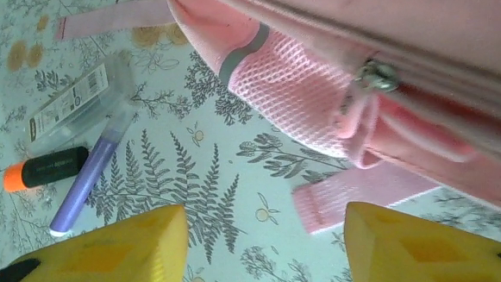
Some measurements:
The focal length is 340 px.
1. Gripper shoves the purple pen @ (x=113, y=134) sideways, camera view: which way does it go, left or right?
left
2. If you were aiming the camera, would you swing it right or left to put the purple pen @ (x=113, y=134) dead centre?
left
